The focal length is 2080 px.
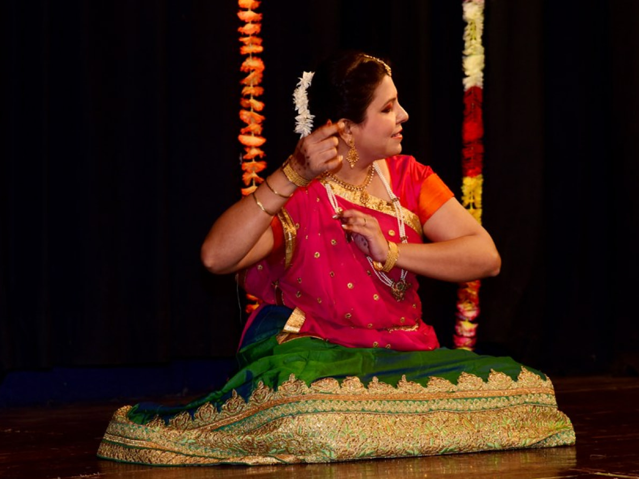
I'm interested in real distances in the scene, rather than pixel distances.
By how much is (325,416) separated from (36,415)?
2.82 metres

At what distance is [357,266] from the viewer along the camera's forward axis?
5359mm

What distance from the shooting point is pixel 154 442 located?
4883 mm

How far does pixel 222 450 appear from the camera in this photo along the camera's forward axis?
483 centimetres

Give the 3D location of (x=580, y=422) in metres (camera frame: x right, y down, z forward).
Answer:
(0.78, 0.55, 6.19)

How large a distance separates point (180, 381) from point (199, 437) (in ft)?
12.6

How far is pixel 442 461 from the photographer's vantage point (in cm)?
473

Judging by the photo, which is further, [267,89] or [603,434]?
[267,89]

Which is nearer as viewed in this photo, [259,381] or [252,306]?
[259,381]

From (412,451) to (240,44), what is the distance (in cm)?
402

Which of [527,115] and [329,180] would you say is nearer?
[329,180]

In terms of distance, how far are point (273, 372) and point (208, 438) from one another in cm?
22

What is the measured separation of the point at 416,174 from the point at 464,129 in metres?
3.83

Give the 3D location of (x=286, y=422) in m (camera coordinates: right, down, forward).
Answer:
(-0.07, 0.42, 4.70)

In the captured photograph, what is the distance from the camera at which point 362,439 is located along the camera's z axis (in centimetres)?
477

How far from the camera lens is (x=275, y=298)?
5466mm

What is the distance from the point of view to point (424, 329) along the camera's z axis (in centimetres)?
559

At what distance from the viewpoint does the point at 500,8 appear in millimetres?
9546

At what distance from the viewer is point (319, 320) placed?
5.34 m

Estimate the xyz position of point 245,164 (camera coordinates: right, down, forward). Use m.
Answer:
(-0.31, -0.31, 8.59)

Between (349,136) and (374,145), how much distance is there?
0.07m
